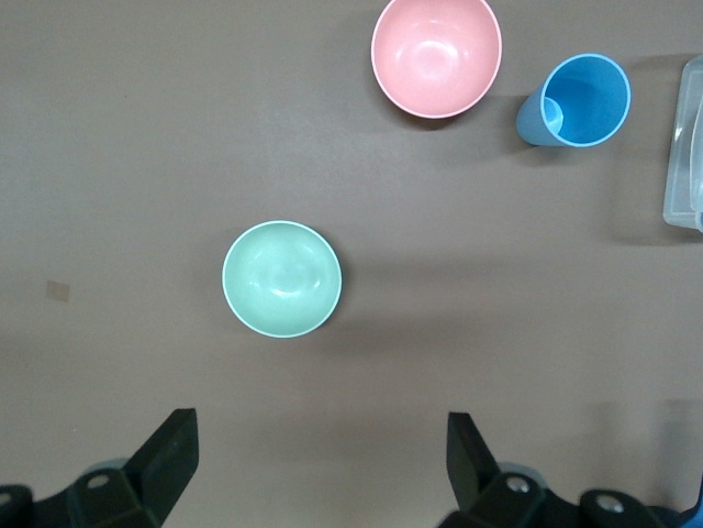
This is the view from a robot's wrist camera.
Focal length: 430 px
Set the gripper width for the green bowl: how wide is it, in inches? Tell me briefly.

Edge to edge, the green bowl spans 5.4 inches.

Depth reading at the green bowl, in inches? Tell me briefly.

From the lens, the green bowl is about 20.7 inches away.

